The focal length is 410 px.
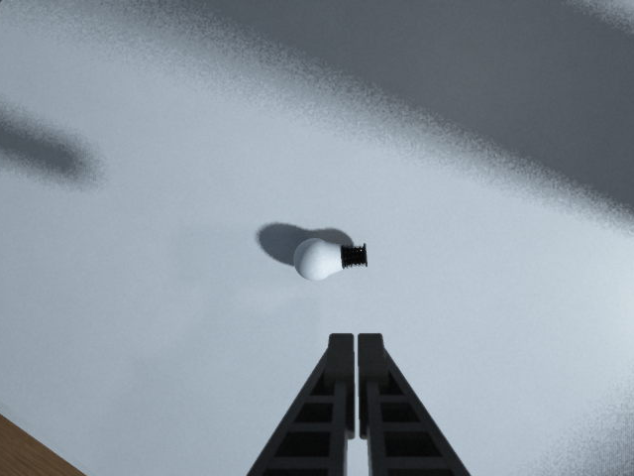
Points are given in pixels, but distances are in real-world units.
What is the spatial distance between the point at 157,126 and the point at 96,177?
0.134 ft

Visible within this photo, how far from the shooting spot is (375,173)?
197 mm

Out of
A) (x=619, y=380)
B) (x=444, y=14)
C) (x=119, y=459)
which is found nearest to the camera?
(x=444, y=14)

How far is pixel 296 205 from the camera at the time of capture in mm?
204

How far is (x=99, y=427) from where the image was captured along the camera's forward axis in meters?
0.239

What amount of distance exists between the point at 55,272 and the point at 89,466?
115 mm

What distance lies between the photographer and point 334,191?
20.1cm

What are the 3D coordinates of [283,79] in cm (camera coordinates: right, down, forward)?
(-1.5, -7.4, 19.4)

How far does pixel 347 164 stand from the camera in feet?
0.648

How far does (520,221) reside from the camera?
0.634ft

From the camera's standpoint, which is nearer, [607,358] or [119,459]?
[607,358]

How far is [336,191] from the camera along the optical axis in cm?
20.1

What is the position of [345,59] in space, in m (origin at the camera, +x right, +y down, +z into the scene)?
(0.013, -0.082, 0.189)

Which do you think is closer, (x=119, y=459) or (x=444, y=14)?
(x=444, y=14)

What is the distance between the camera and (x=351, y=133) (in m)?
0.195

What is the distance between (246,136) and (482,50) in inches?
4.60

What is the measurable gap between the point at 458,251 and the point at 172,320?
0.152 m

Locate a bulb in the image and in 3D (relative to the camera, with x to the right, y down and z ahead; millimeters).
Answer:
[326, 258], at (5, 9, 189)
